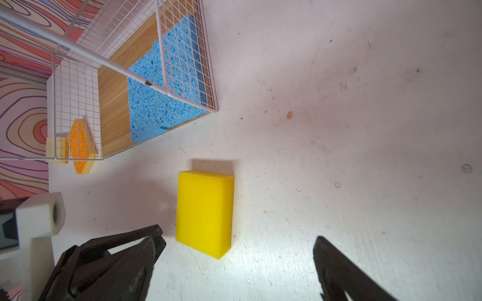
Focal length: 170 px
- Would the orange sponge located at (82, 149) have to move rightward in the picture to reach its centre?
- Yes
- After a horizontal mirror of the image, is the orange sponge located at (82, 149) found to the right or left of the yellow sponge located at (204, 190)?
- Right
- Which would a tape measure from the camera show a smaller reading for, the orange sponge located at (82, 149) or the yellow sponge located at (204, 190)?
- The yellow sponge
